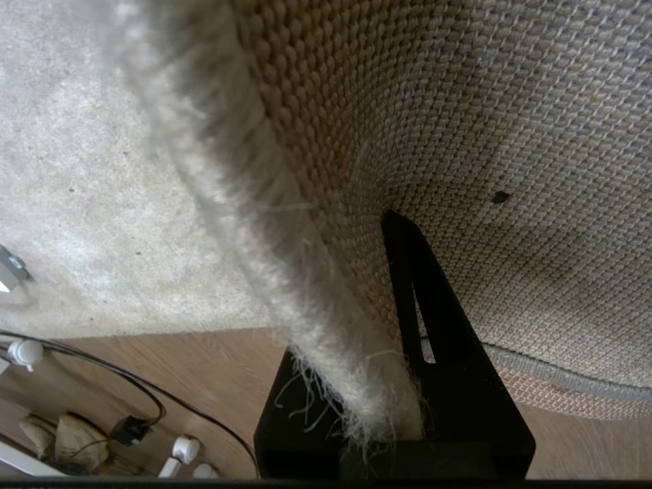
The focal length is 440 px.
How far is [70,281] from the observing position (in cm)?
53.0

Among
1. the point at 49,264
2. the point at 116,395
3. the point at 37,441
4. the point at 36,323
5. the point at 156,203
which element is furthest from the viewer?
the point at 37,441

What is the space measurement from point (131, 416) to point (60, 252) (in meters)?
0.552

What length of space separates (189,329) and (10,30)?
1.079ft

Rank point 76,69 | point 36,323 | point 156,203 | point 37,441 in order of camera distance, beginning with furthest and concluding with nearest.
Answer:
point 37,441 > point 36,323 > point 156,203 > point 76,69

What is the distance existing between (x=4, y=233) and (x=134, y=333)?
0.617 ft

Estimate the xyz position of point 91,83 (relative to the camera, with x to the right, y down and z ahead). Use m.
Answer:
(-0.155, -0.107, 0.298)

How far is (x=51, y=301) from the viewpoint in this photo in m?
0.593

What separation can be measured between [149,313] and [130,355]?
7.17 inches

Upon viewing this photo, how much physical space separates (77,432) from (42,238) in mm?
800

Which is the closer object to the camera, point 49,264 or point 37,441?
point 49,264

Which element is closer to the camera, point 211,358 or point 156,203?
point 156,203

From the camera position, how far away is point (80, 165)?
14.34 inches

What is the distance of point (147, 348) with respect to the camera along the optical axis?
61.9cm

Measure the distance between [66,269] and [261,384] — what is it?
10.68 inches

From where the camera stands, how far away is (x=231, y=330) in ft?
1.625

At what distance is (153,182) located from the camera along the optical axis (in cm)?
35.1

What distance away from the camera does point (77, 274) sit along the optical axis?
508 millimetres

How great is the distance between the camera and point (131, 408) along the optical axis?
0.867 meters

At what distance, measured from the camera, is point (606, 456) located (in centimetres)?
42.6

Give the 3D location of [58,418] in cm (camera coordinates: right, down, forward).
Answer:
(-69.6, 45.2, 115.7)

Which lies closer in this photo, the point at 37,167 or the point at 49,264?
the point at 37,167

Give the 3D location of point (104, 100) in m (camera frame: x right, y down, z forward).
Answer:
(-0.149, -0.098, 0.305)
